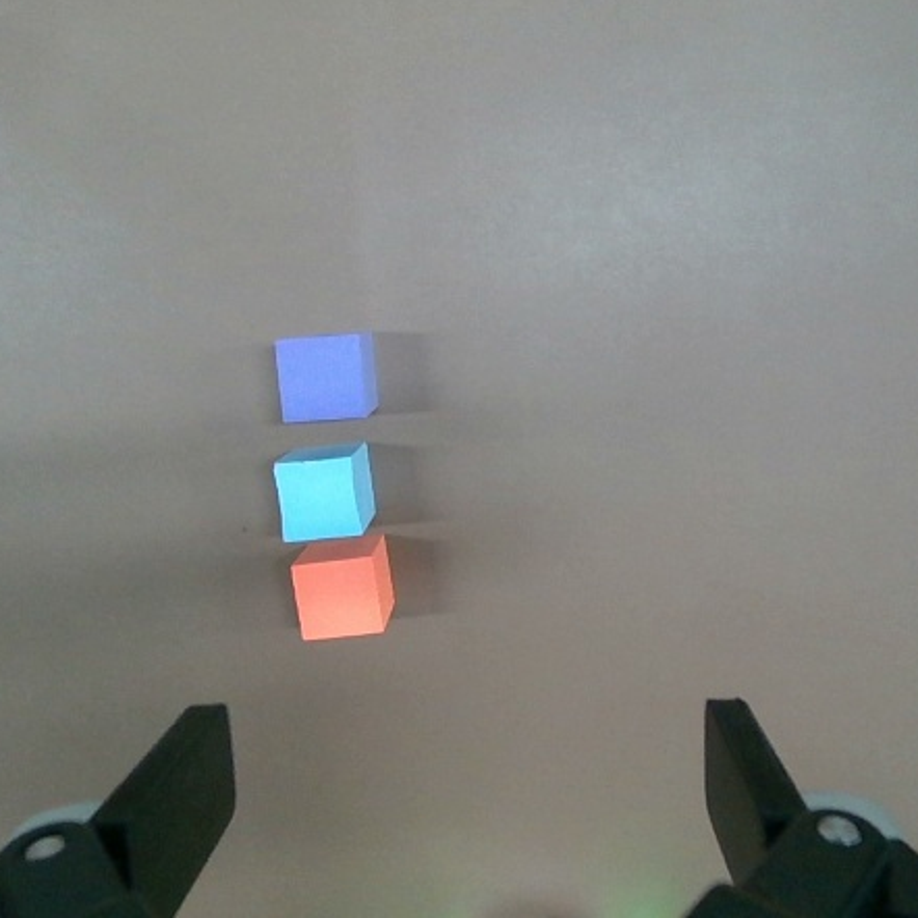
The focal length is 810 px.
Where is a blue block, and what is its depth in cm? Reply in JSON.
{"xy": [325, 487], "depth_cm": 58.8}
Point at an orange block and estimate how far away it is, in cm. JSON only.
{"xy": [339, 576], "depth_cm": 60.4}
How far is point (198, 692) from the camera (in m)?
0.681
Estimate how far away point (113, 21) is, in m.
0.594
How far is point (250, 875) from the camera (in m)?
0.711
